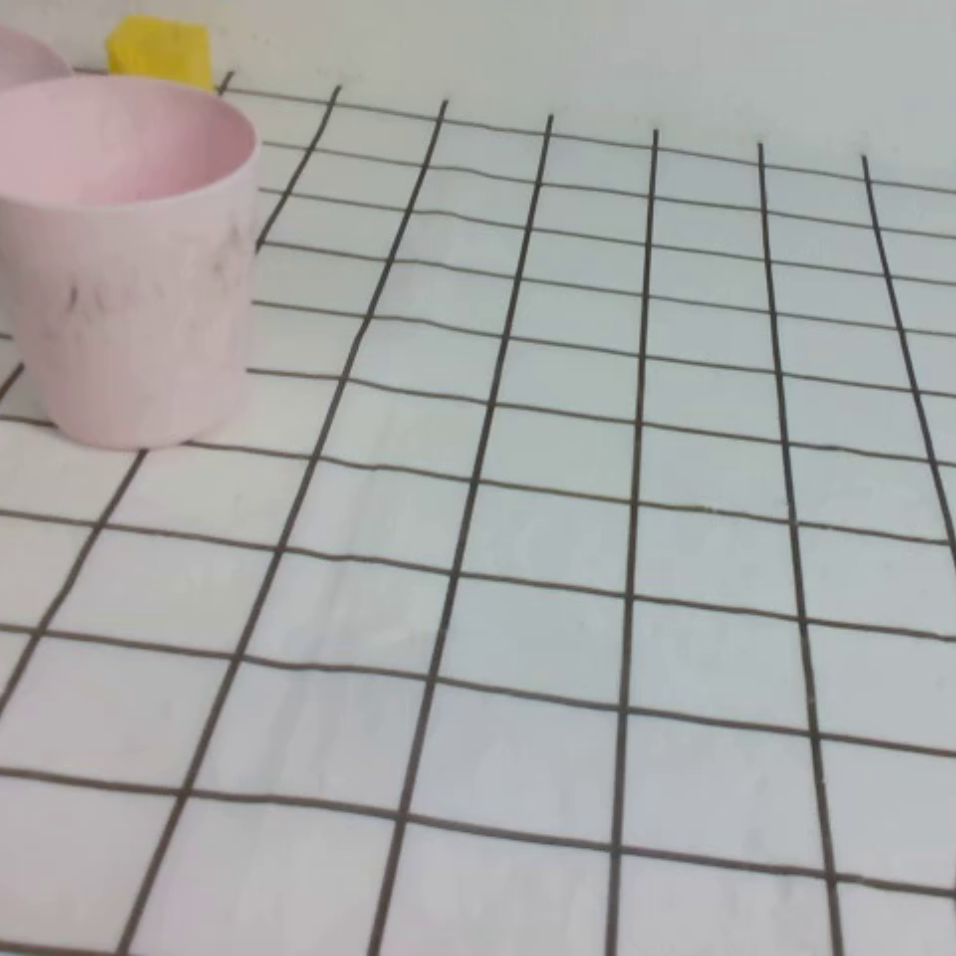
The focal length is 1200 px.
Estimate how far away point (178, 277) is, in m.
0.34
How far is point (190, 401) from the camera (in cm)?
38.4
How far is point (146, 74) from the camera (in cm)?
49.0
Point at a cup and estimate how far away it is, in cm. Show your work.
Pixel: (106, 188)
Endpoints: (103, 76), (103, 445)
Span in pixels = 445 - 76 = 369 px
Physical span ~ 10.9 cm
Distance = focal length * physical span / span in pixels = 1200 * 10.9 / 369 = 35.4 cm
